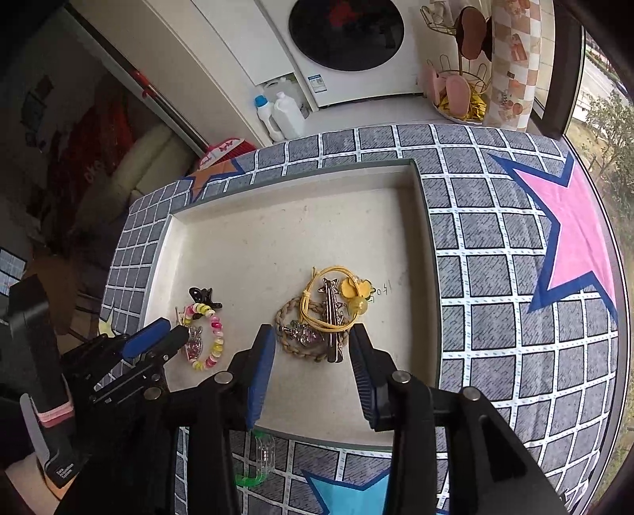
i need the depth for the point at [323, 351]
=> Somewhere near 17.1 cm.
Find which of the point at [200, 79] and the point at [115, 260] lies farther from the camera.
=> The point at [200, 79] is the farther one.
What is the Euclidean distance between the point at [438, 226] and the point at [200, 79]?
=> It comes to 104.8 cm.
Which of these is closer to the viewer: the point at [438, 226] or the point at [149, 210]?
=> The point at [438, 226].
